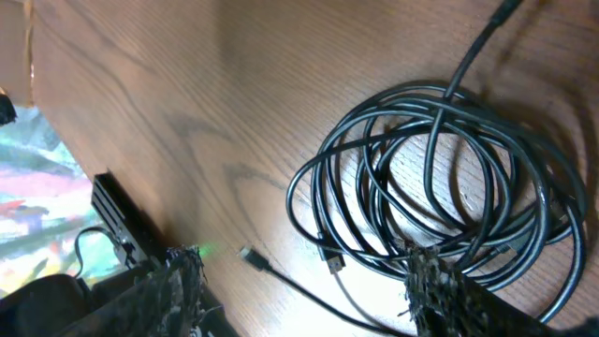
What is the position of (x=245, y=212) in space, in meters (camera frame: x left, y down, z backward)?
(0.051, 0.045, -0.306)

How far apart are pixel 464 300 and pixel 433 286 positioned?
0.041ft

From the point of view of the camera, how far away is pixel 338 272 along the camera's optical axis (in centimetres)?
25.1

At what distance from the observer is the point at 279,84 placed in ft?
0.842

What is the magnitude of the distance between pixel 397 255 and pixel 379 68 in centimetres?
13.0

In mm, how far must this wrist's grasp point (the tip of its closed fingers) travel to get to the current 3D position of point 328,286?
180

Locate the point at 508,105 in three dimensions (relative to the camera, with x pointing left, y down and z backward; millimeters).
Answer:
(-117, -34, -167)

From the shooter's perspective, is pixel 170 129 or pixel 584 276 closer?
pixel 584 276

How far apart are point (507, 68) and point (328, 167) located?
12.8cm

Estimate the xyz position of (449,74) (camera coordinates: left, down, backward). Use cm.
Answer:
(-9.2, -5.6, -18.1)

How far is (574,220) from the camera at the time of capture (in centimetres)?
15.0

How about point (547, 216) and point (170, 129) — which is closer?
point (547, 216)

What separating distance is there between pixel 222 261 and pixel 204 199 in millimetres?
73

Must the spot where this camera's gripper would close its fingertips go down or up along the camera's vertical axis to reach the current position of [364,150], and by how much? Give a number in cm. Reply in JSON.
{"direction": "up", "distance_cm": 4.7}

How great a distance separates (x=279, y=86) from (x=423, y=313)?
0.685 feet

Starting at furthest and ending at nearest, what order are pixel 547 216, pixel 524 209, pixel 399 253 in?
pixel 399 253
pixel 524 209
pixel 547 216

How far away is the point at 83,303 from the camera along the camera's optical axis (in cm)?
31.7

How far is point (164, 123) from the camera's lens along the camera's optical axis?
36.8cm

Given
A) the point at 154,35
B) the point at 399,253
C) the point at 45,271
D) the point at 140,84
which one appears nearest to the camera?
the point at 399,253

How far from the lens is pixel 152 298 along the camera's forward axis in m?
0.078

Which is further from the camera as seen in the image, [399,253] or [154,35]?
[154,35]

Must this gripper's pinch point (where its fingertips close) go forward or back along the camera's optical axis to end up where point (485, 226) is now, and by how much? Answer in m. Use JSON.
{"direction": "forward", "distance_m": 0.075}

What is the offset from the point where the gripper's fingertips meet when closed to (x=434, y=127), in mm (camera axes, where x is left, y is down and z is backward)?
(-80, -58, -80)

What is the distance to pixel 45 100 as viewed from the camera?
1.997 feet

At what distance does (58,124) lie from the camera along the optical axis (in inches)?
23.07

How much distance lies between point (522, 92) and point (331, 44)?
0.124 metres

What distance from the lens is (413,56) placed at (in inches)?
7.54
